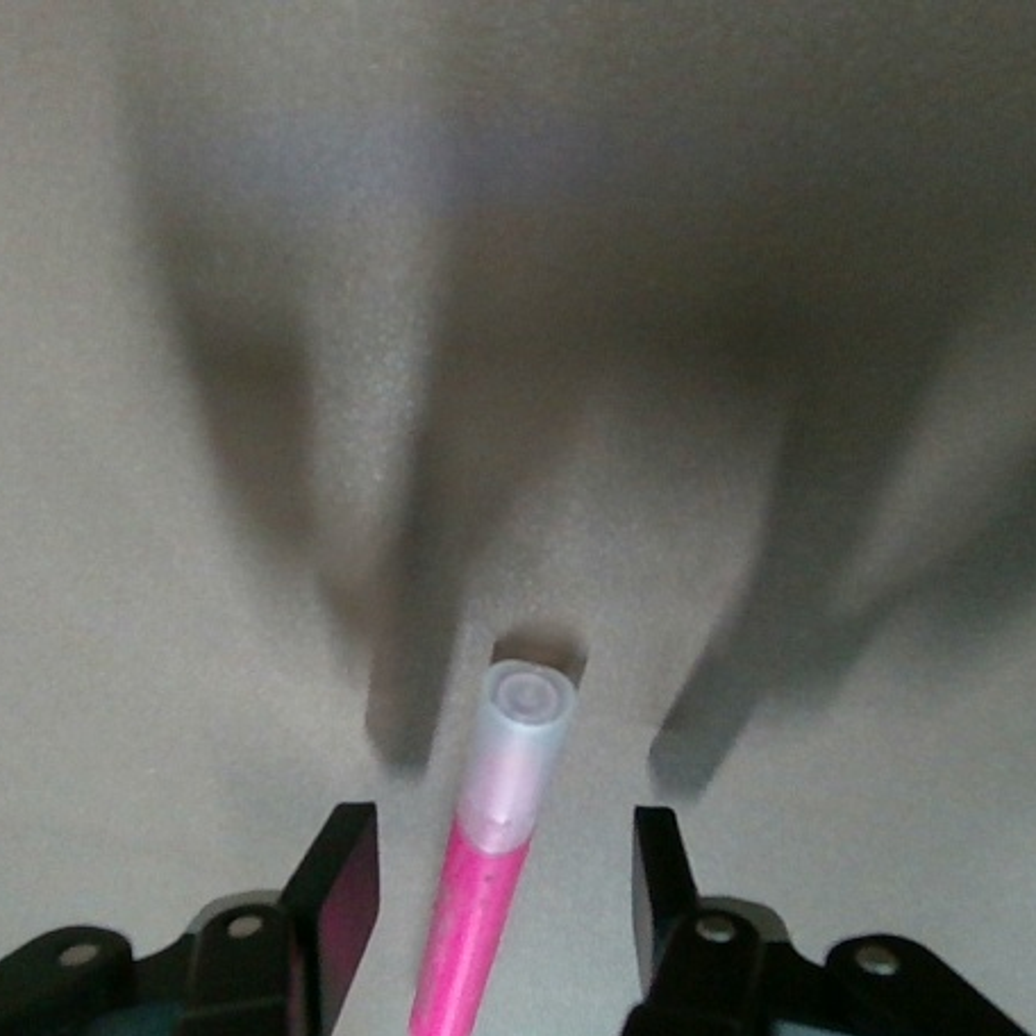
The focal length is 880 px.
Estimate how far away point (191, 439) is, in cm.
12.4
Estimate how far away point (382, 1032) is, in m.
0.238
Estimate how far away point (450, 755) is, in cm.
16.2
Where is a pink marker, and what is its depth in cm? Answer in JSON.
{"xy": [528, 705], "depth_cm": 13.9}
